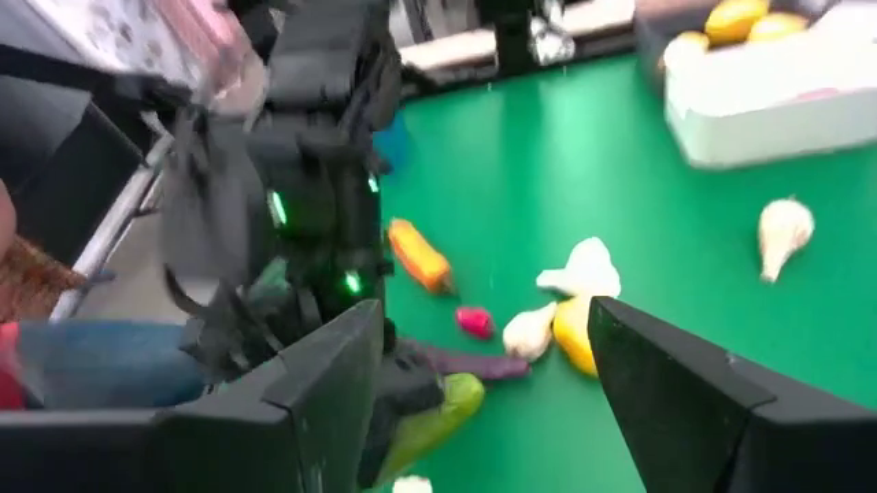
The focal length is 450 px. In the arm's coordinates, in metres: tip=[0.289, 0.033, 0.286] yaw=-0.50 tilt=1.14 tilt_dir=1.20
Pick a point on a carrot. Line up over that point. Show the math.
Carrot: at (425, 262)
Where the gripper would land: below the image
Offset right in the image ≈ -0.092 m
Offset up in the image ≈ 0.247 m
Image right, in the arm's axes = (cos(yaw), sin(yaw)) = (cos(-0.50), sin(-0.50)) = (0.878, -0.479)
Image up, in the arm's axes = (-sin(yaw), cos(yaw)) = (0.479, 0.878)
Move = offset right · image right + offset up · image up = -0.092 · (0.878, -0.479) + 0.247 · (0.479, 0.878) = (0.038, 0.261) m
Goal = tip + move = (0.289, 0.033) + (0.038, 0.261) = (0.327, 0.294) m
Length of the move = √(0.038² + 0.261²) = 0.264 m
Lined up already (within 0.02 m)? 0.264 ≥ 0.02, so no
